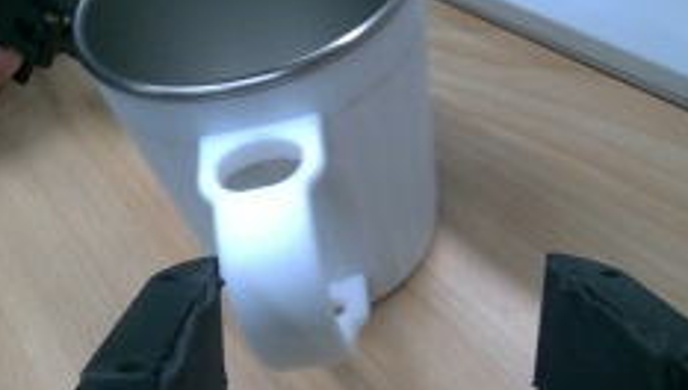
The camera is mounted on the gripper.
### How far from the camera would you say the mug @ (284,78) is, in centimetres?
14 cm

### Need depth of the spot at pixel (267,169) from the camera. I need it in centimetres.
15 cm

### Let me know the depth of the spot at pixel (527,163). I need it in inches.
9 in

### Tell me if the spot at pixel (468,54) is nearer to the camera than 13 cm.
no

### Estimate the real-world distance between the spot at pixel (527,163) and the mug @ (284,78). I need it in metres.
0.13 m

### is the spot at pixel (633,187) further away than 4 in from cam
yes

